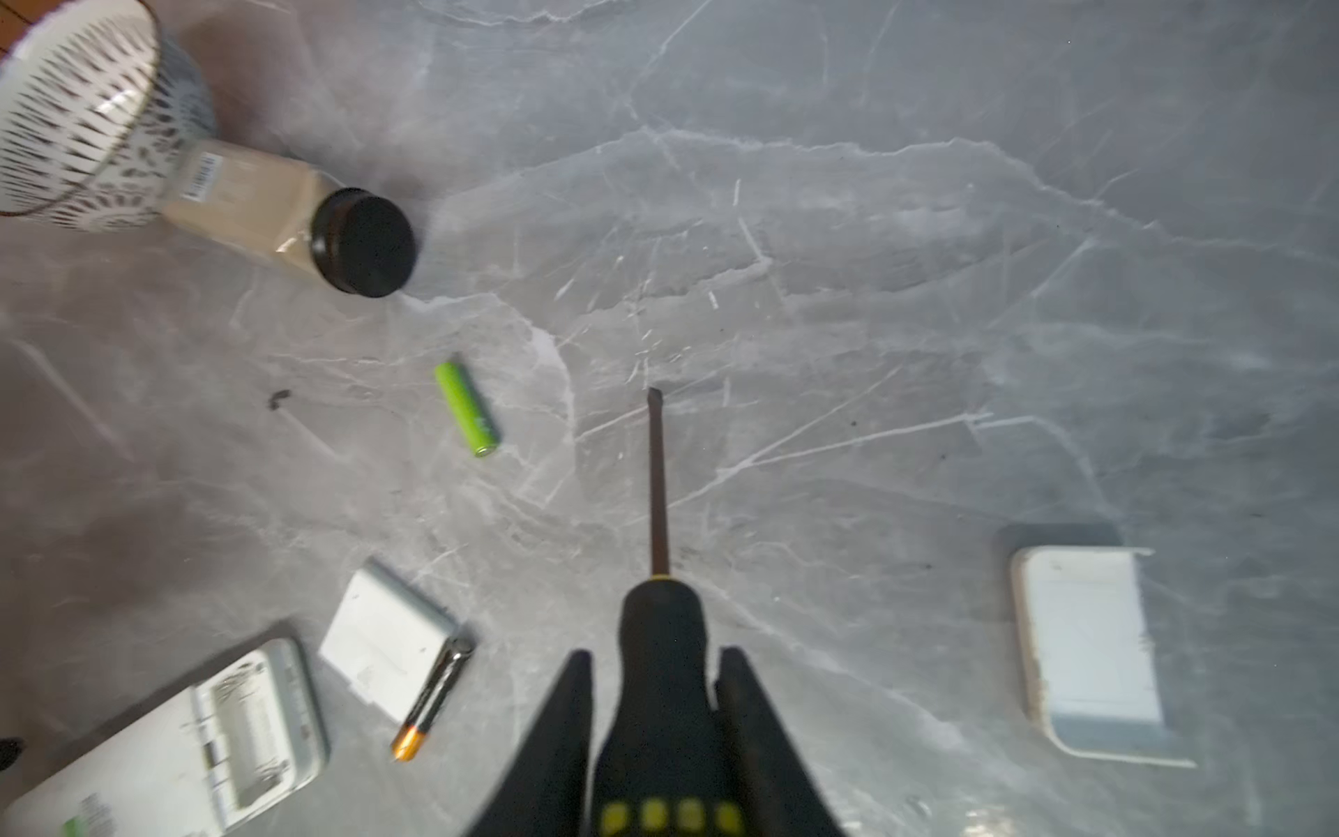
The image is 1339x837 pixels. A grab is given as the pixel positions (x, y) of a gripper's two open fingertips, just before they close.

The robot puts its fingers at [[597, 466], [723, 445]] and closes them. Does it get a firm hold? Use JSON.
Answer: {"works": true}

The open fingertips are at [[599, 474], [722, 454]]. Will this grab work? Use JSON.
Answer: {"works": true}

